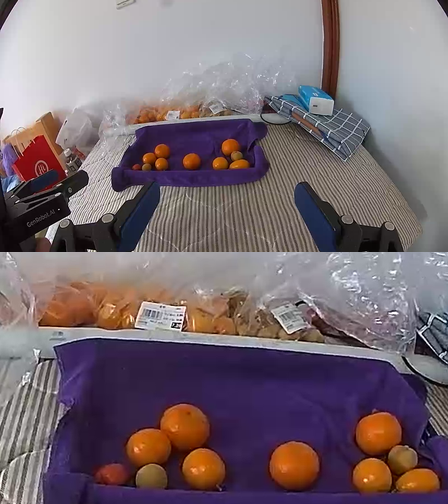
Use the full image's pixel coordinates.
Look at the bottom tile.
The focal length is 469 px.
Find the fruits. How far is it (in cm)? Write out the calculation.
Location: (292, 464)
Endpoints: (269, 466), (320, 466)
Span in pixels = 320 − 269 = 51 px
Actual span ≈ 4.1 cm
Distance from the camera = focal length × actual span ÷ span in pixels = 469 × 4.1 ÷ 51 = 37.7 cm
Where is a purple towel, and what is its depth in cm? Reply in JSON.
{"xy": [253, 378], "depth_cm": 48.1}
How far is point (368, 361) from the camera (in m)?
0.487
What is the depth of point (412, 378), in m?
0.488
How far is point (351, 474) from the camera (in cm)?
38.4
